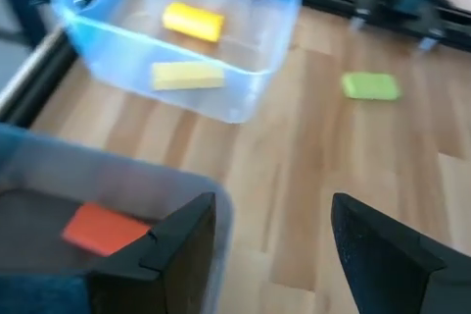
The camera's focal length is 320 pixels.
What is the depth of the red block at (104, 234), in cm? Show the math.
True span ≈ 3.3 cm
Endpoints: (97, 254), (114, 211)
Span in pixels = √((114 − 97)² + (254 − 211)²) = 46 px
Depth = focal length × true span ÷ span in pixels = 320 × 3.3 ÷ 46 = 23.0 cm
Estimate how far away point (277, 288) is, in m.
0.253
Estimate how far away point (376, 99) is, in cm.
37.9
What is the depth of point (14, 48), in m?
1.428
